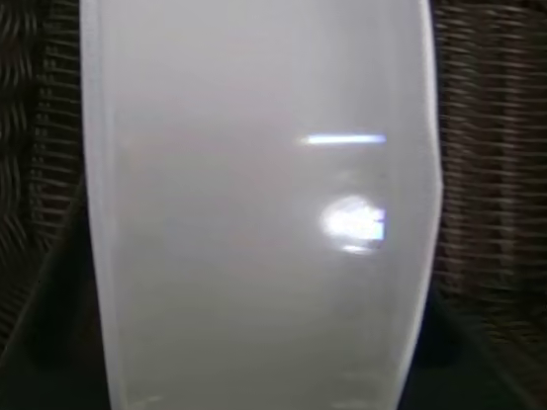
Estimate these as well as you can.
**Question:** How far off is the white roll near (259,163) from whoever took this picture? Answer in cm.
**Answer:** The camera is 7.1cm from the white roll near (259,163).

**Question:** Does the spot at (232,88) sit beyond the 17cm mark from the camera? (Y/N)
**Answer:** N

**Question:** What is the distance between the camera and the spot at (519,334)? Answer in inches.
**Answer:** Depth: 10.3in.

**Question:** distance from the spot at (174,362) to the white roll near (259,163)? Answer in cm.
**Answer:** Around 2.6cm, point to point.

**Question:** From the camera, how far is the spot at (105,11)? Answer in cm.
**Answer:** 7.1cm or so.

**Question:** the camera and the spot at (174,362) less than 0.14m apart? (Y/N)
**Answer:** Y

